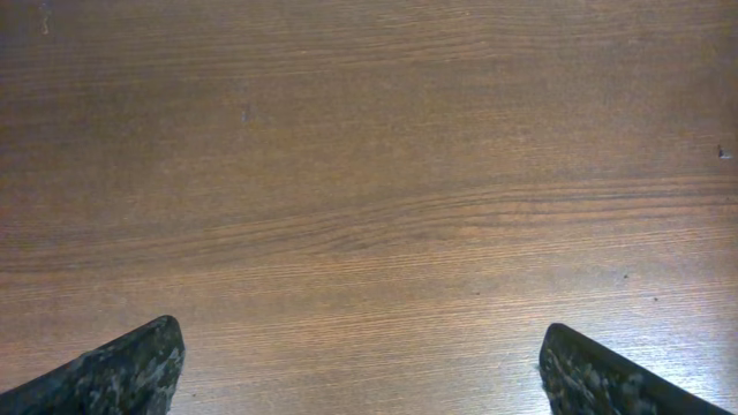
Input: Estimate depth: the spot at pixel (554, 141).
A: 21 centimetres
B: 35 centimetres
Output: B
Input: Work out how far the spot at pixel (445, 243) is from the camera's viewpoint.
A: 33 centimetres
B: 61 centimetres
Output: A
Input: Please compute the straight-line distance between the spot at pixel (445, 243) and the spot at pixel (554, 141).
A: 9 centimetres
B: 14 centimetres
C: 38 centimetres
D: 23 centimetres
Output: B
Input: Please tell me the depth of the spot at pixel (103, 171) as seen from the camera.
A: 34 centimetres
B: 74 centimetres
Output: A
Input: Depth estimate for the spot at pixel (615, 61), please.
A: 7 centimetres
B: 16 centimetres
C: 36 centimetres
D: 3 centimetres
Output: C
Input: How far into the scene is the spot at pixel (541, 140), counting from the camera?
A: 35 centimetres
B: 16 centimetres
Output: A
